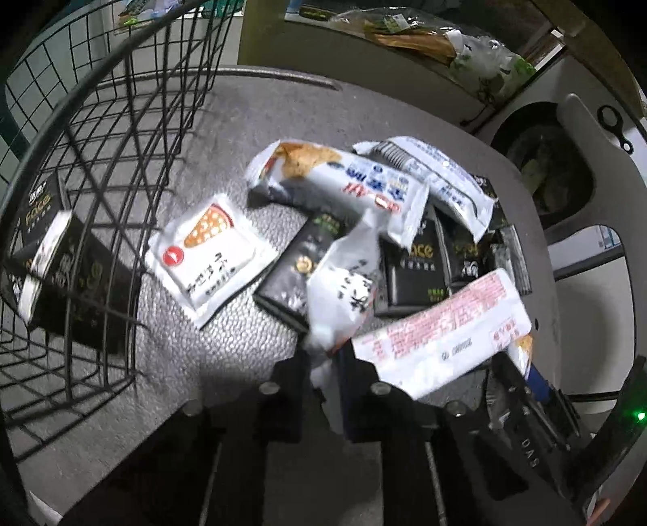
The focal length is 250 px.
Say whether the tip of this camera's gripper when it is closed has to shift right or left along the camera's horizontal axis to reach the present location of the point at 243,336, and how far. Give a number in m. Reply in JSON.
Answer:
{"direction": "left", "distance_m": 0.042}

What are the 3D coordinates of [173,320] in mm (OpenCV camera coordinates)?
(-82, 25, 120)

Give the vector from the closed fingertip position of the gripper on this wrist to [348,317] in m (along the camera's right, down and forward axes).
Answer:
(0.013, -0.016, -0.020)

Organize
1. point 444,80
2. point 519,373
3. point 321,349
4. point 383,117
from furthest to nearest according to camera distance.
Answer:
point 444,80 → point 383,117 → point 519,373 → point 321,349

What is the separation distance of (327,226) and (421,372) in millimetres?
98

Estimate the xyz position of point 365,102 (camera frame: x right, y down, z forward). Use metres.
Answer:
(0.047, -0.182, 0.214)

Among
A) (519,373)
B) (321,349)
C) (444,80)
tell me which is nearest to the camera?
(321,349)

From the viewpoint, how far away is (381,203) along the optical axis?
0.409ft

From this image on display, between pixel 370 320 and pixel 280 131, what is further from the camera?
pixel 280 131

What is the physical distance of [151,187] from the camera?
5.24 inches

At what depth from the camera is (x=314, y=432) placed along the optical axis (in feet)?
0.409

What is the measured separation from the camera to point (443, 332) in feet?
0.420

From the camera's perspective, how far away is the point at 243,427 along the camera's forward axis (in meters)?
0.062

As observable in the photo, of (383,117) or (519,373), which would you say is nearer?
(519,373)

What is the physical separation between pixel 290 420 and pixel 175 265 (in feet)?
0.344

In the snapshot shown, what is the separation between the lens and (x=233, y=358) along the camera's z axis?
0.125 metres

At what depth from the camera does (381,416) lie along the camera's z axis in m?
0.068

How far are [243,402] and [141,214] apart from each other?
134mm

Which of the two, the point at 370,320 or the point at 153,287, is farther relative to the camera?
the point at 370,320

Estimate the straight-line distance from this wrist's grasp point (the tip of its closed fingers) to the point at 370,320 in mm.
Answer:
39

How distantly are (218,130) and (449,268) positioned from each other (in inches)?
7.90

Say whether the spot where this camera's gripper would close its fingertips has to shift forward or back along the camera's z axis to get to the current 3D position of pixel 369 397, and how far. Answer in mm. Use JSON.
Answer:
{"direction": "back", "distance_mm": 54}

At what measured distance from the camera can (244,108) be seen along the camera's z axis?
6.73 inches

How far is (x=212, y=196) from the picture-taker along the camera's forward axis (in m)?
0.140

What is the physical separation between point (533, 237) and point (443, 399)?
276mm

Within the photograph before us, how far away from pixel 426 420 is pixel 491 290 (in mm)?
110

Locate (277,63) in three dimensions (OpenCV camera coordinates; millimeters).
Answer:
(-132, -651, 549)
